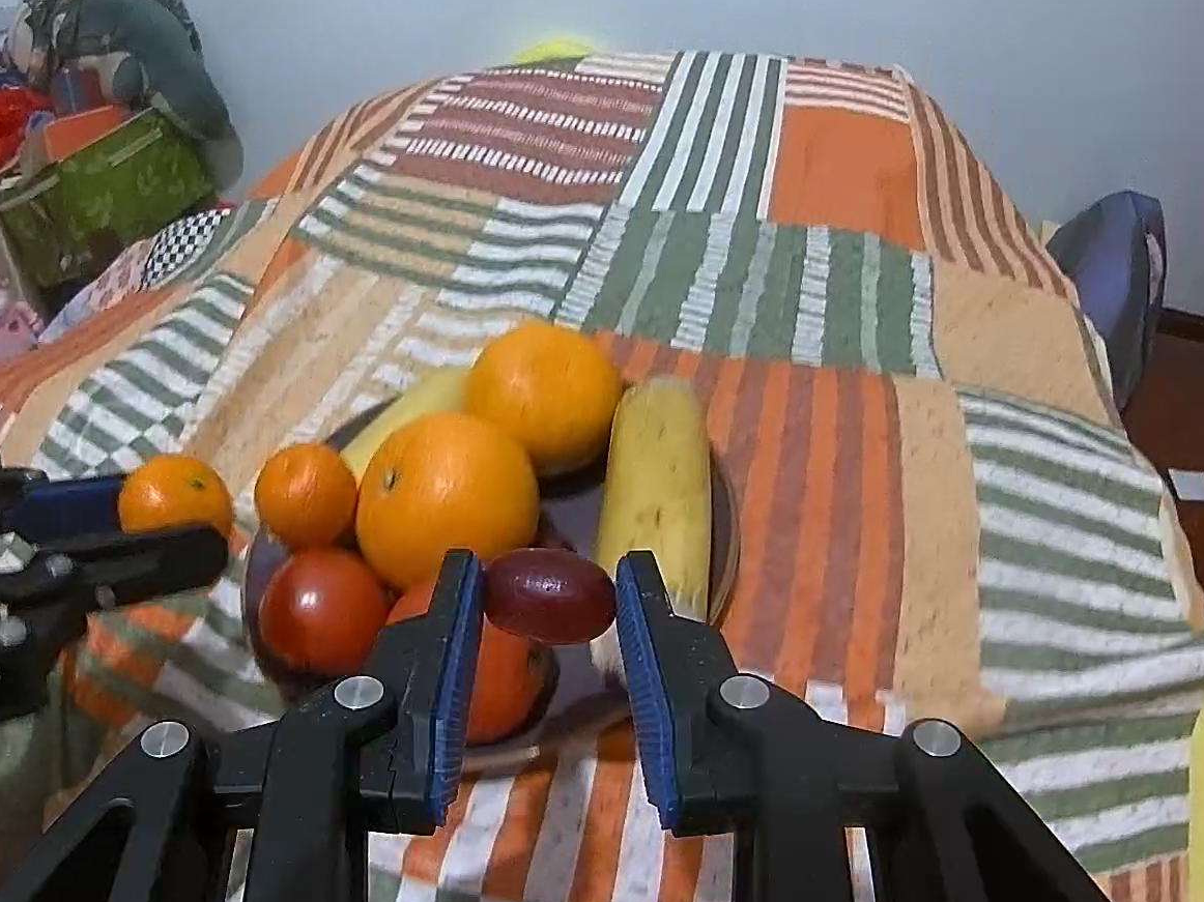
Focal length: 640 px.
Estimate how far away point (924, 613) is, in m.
0.191
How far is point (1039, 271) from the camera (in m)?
0.344
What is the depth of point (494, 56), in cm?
117.1
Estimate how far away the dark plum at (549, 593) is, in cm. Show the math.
Actual span ≈ 1.8 cm
Endpoints: (549, 547), (549, 645)
Span in the image = 645 - 547 = 98 px
Distance = focal length × actual span / span in the image = 640 × 1.8 / 98 = 11.8 cm
